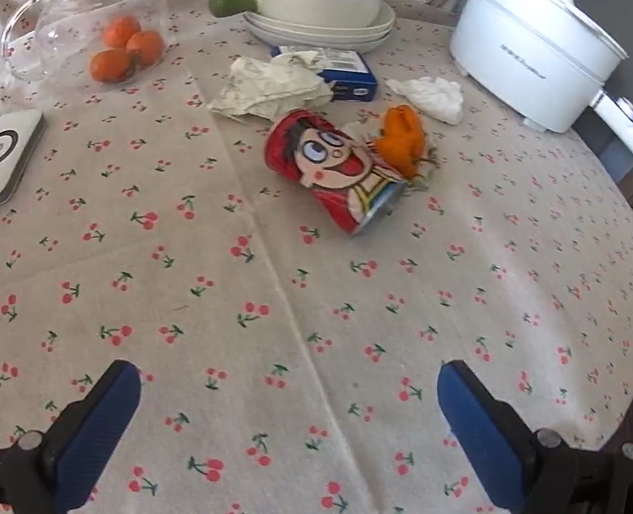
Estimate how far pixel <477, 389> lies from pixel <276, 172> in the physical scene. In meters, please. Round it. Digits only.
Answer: 0.18
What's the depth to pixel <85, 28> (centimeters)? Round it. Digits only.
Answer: 28
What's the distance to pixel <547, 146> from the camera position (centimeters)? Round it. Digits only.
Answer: 37
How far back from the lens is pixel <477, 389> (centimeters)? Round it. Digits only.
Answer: 9
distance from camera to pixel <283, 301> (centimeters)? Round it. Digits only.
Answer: 20
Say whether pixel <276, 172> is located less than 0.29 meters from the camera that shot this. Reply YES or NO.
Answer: YES
